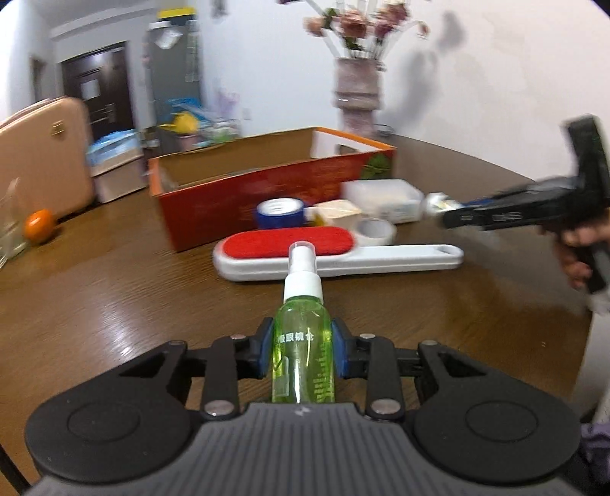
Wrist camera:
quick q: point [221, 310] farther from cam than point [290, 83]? No
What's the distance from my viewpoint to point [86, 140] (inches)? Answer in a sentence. The camera depth at point [86, 140] is 15.4 inches.
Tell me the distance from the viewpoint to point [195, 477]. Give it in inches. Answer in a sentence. As far as I can tell, point [195, 477] is 1.4 inches from the camera.
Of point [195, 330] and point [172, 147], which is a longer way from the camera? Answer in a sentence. For point [195, 330] versus point [172, 147], the deeper object is point [172, 147].
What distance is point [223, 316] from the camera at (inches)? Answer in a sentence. Along the camera's viewing axis, point [223, 316] is 8.5 inches out.
